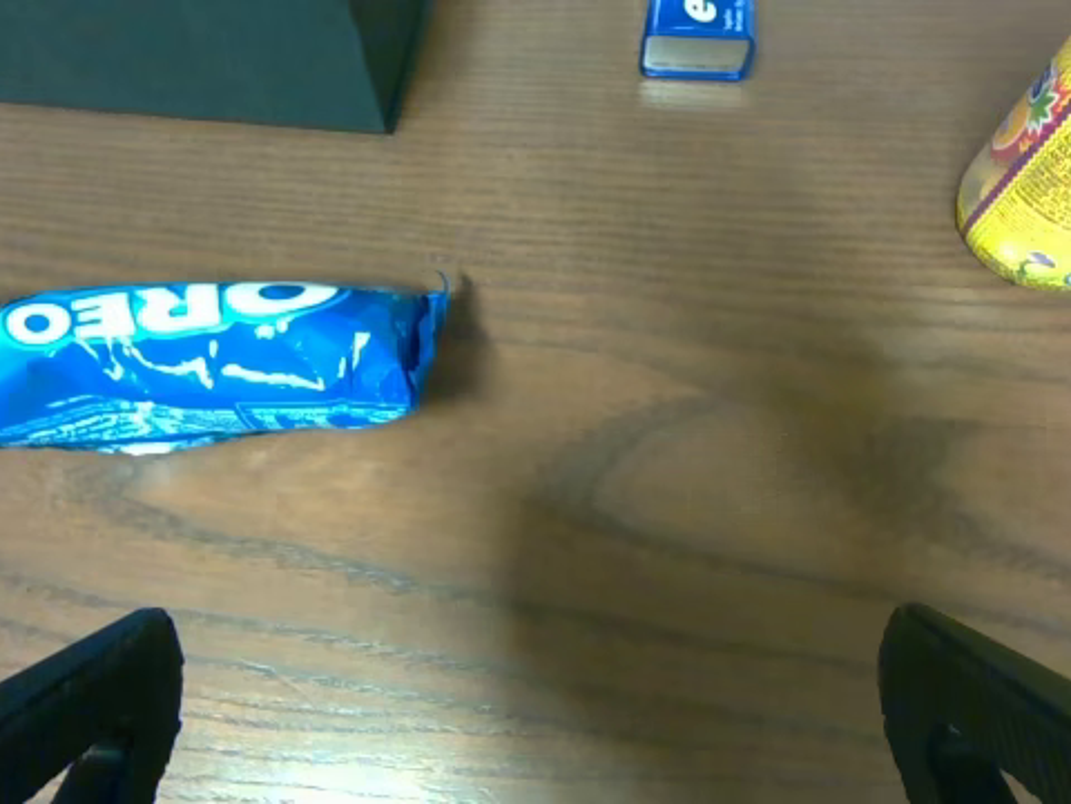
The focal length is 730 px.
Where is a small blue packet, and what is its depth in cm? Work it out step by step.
Location: (697, 45)
Edges: (643, 40), (753, 40)
Span in the image = 753 - 643 = 110 px
True span ~ 3.7 cm
Depth = focal length * true span / span in the image = 730 * 3.7 / 110 = 24.6 cm
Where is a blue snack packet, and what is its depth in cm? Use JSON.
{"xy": [137, 369], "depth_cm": 18.3}
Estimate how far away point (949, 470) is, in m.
0.207
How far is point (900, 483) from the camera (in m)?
0.206
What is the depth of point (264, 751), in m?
0.187
